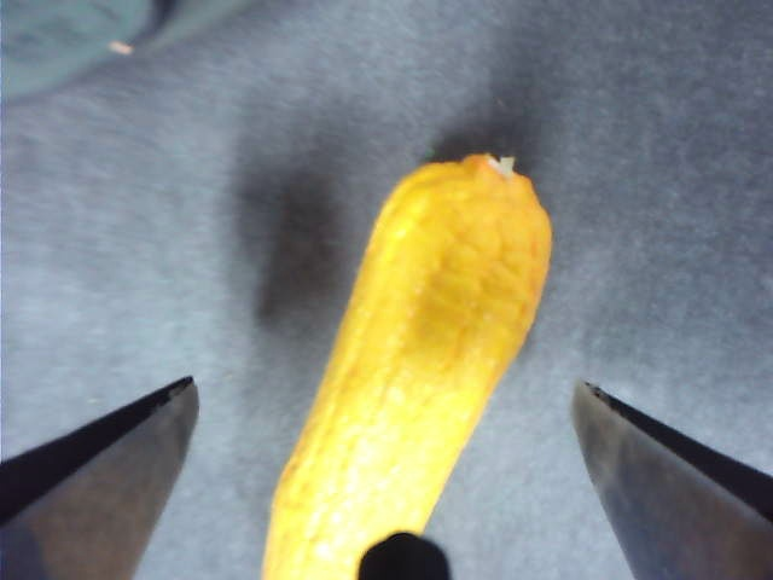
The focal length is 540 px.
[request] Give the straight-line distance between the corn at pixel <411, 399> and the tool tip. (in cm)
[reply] 1.1
